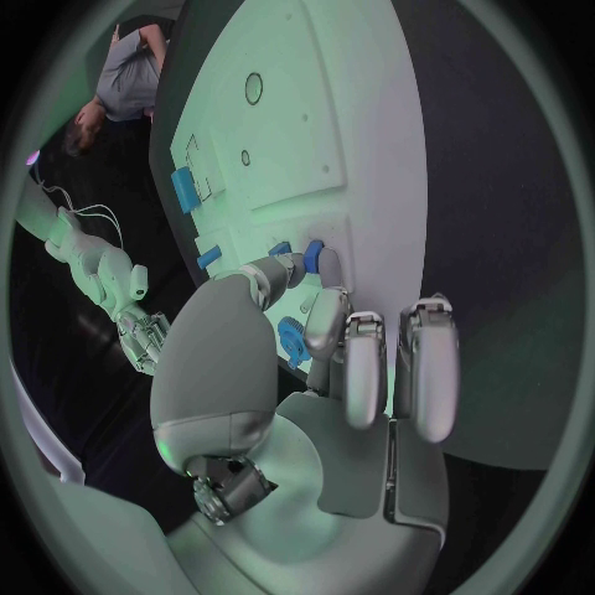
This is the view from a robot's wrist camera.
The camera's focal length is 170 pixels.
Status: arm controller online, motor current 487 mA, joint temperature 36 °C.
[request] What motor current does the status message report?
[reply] 487 mA
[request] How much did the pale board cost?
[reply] The photo doesn't show what the board cost, so I can't tell.
[request] At what distance from the camera does the point at x=241, y=207 appear (millimetres)?
[reply] 181
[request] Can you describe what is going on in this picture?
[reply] A grey robotic hand is reaching over a pale board that has several blue parts on it. Another robot arm is visible on the left against a dark background. A person in a grey shirt is near the top left corner, and the view is circular with dark edges.
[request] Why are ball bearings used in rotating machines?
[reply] They reduce friction between moving parts so that shafts can turn smoothly.
[request] What's the depth to the small blue peg at x=311, y=257 (millimetres)?
[reply] 123
[request] Report the depth value at the point at x=367, y=242. [millimetres]
[reply] 112
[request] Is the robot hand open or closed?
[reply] Partly closed, with thumb and finger pinching.
